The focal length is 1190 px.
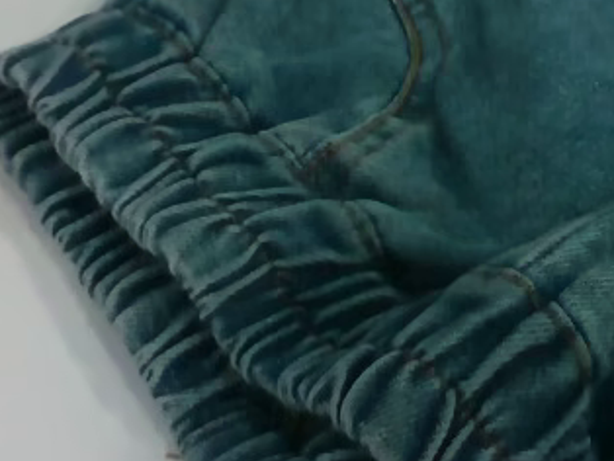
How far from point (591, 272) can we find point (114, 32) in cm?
11.8

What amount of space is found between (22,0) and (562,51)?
0.135 metres

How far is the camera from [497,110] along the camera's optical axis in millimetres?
286

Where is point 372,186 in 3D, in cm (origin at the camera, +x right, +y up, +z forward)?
(1.4, 1.0, 26.0)

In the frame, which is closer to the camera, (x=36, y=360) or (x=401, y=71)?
(x=36, y=360)

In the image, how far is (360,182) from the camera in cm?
26.0

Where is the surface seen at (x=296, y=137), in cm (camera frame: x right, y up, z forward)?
(-0.2, 2.1, 26.5)

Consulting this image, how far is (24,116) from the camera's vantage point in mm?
261

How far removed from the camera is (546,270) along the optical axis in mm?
234

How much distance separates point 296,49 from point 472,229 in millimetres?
64

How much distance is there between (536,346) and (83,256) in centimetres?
9.2

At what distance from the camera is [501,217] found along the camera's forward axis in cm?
26.4

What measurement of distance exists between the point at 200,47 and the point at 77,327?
0.075m

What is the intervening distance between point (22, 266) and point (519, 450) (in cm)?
10.5

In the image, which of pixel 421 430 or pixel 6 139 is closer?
pixel 421 430

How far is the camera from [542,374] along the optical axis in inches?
8.60

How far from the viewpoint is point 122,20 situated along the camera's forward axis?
0.895ft

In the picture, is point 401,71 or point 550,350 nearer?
point 550,350

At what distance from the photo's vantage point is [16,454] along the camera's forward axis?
8.59 inches

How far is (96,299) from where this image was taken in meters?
0.239

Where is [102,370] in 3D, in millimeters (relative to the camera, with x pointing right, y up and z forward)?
(-39, -27, 231)
